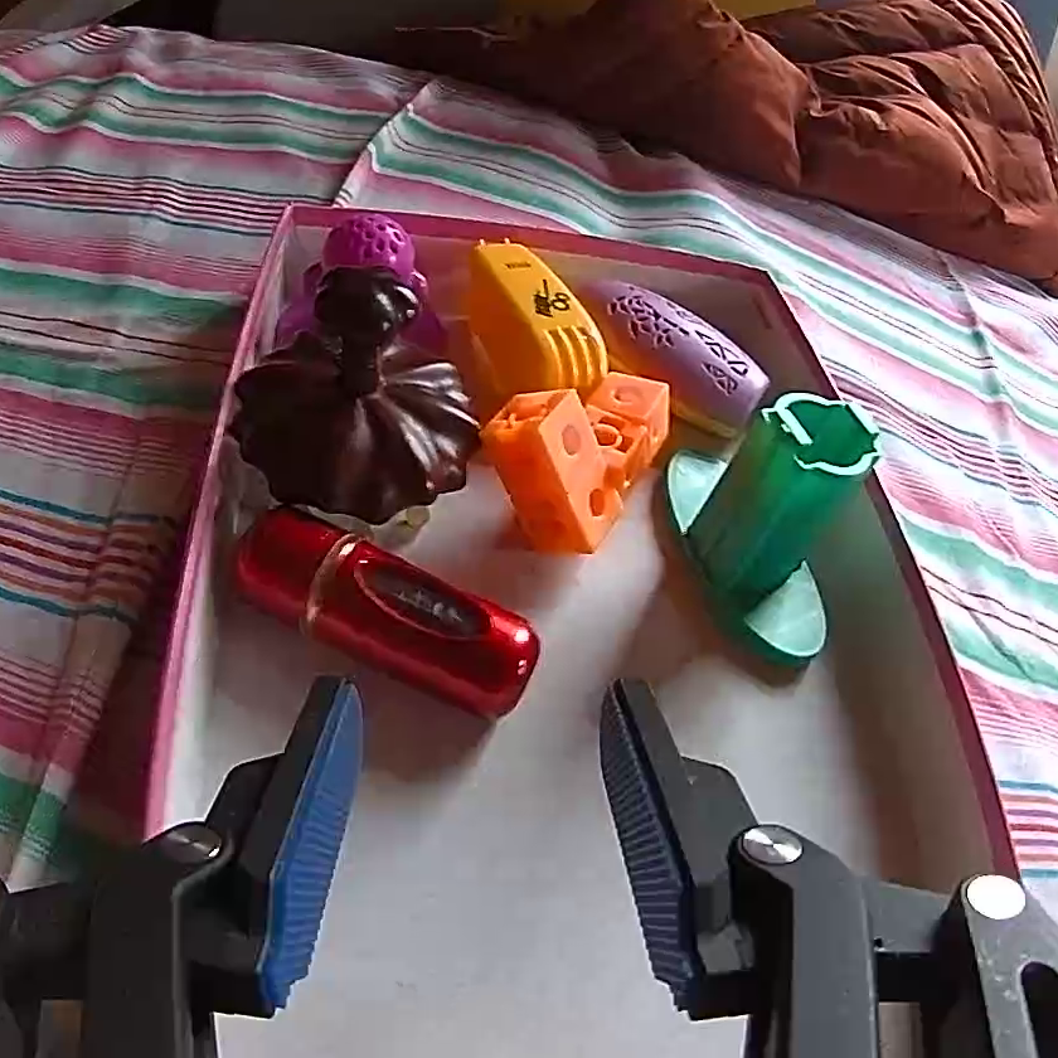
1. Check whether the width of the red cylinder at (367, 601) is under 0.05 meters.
Yes.
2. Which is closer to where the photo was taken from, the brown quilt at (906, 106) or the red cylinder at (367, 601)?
The red cylinder is the nearer one.
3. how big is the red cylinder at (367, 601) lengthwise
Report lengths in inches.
It measures roughly 2.8 inches.
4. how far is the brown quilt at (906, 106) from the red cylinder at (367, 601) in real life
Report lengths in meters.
They're about 0.509 meters apart.
